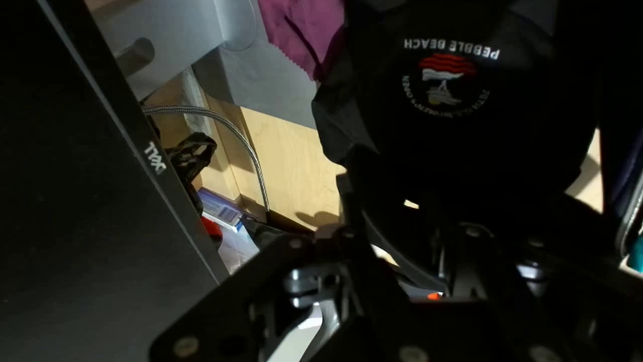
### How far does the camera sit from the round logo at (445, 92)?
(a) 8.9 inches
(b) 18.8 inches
a

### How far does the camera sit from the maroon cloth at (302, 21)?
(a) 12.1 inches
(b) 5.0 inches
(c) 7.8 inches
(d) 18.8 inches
a

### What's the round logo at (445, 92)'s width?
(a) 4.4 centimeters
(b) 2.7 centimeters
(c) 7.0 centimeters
a

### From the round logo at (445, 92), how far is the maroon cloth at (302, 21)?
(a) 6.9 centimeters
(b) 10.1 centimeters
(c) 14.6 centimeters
c

